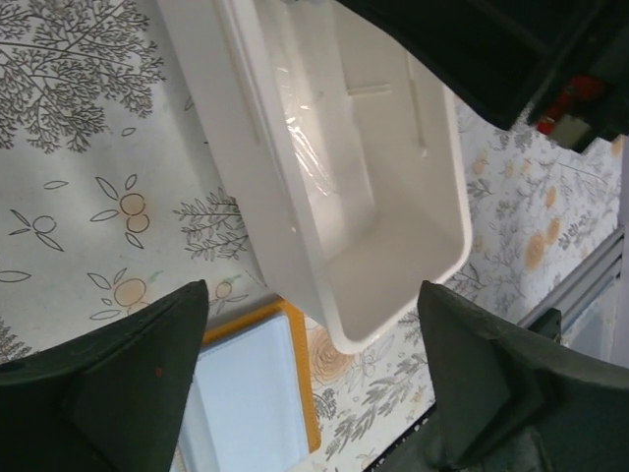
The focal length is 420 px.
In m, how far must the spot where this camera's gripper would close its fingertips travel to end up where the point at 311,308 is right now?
0.03

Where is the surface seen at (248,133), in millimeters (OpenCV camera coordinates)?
(-23, -36, 147)

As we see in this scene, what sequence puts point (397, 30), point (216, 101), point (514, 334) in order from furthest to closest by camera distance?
point (216, 101) → point (397, 30) → point (514, 334)

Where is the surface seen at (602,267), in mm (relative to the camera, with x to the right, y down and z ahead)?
(380, 42, 545)

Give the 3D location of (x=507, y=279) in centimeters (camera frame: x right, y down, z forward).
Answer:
(17.8, 4.0, 38.3)

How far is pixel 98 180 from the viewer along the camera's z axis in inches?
6.38

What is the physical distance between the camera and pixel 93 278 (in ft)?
0.55

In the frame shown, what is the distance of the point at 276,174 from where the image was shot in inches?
5.64

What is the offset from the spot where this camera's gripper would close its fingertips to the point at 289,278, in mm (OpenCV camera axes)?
(-11, -2, 32)

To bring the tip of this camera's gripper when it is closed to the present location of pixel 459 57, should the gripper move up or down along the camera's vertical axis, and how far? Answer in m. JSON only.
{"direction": "up", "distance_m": 0.074}

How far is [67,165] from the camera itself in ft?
0.51

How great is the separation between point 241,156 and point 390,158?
9.1 centimetres

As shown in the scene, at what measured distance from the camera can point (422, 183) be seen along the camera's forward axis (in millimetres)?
214

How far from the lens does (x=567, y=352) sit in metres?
0.09

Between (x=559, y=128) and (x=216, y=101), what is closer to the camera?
(x=559, y=128)

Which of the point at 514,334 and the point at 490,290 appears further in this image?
the point at 490,290

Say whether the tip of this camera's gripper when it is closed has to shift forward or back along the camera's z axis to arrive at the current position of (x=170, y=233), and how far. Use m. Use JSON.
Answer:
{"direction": "forward", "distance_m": 0.034}

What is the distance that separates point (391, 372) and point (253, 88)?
0.23m

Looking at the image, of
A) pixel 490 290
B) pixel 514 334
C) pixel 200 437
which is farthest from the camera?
pixel 490 290

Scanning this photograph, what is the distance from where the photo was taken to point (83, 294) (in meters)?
0.17

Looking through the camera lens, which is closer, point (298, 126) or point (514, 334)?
point (514, 334)

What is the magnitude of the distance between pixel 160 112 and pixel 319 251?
87mm

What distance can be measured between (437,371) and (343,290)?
89 mm

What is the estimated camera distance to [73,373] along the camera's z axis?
0.07 meters

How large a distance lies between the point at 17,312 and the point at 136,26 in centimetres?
11.5

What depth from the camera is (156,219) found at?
178 mm

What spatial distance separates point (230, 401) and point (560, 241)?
39.6 cm
